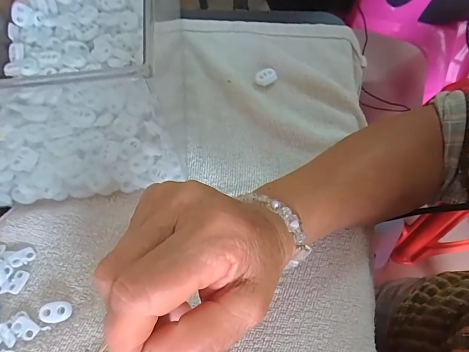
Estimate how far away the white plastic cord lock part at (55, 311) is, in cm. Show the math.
Edge pixels: (38, 312), (72, 312)
Actual size ≈ 2.5 cm
Apparent size = 72 - 38 = 34 px
Focal length ≈ 340 px
Depth = focal length · actual size / apparent size = 340 · 2.5 / 34 = 25.0 cm
